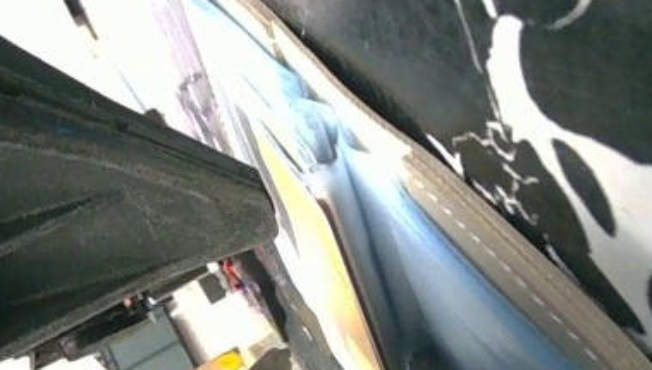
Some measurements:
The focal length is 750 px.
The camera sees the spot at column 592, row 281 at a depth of 7.5 centimeters.
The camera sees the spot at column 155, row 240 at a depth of 16.6 centimeters.
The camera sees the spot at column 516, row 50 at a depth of 6.8 centimeters.
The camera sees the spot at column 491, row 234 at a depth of 8.7 centimeters.
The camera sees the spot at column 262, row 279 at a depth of 43.6 centimeters.
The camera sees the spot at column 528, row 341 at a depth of 8.8 centimeters.
